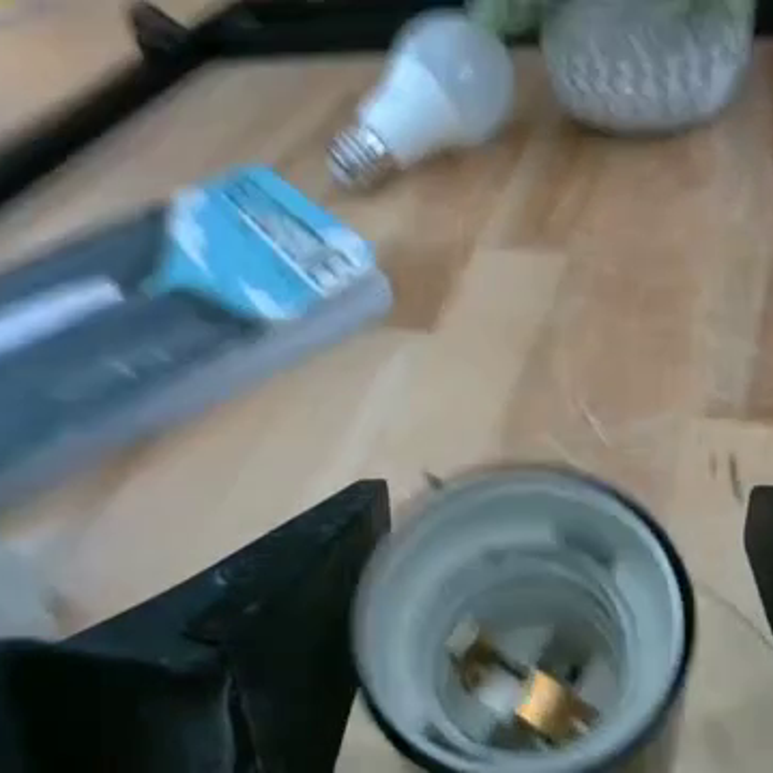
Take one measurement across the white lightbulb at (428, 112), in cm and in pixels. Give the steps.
True span ≈ 5.3 cm
Edge pixels: (376, 82), (477, 142)
Span in the image = sqrt((477 - 376)^2 + (142 - 82)^2) = 117 px
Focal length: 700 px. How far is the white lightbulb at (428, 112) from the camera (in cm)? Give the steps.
Distance from the camera = focal length * true span / span in the image = 700 * 5.3 / 117 = 31.7 cm
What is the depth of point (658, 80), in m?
0.288
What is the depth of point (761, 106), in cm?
32.9
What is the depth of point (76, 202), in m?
0.363
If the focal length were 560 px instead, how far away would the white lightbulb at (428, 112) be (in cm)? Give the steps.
Distance from the camera = focal length * true span / span in the image = 560 * 5.3 / 117 = 25.4 cm
